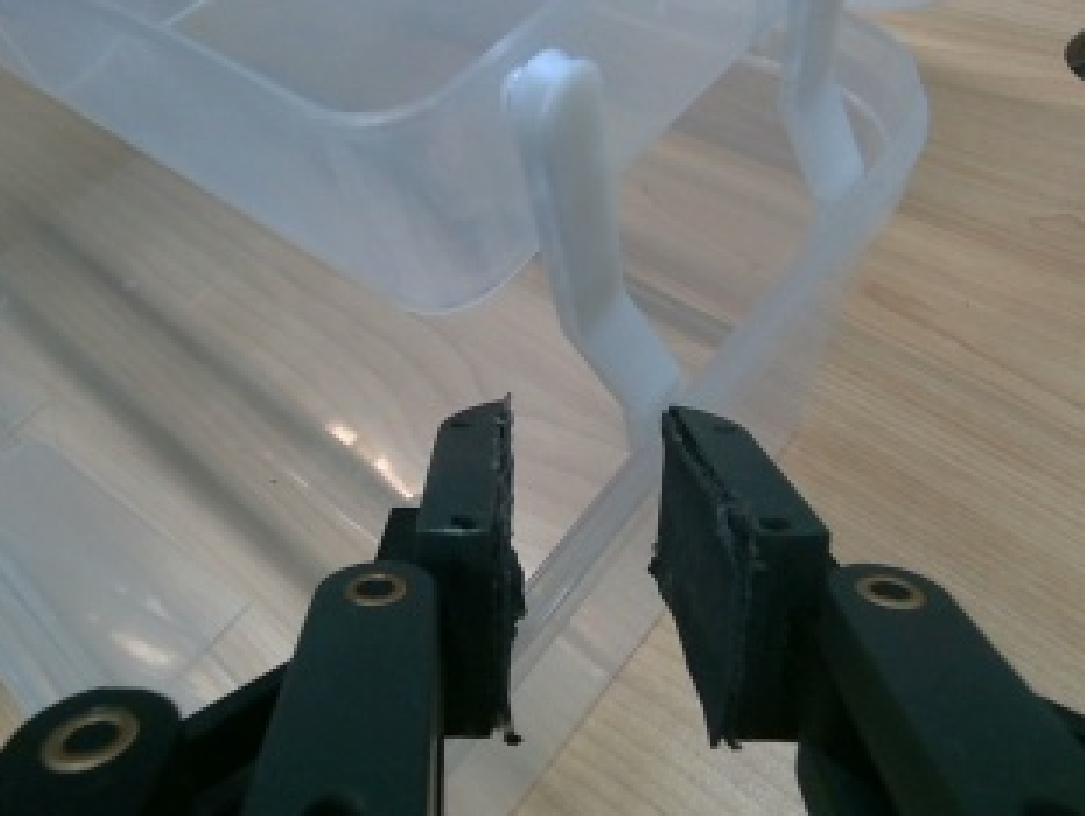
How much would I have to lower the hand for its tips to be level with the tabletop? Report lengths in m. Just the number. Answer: 0.100
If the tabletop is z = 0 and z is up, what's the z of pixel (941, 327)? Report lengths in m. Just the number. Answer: 0.000
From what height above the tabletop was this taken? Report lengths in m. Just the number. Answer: 0.198
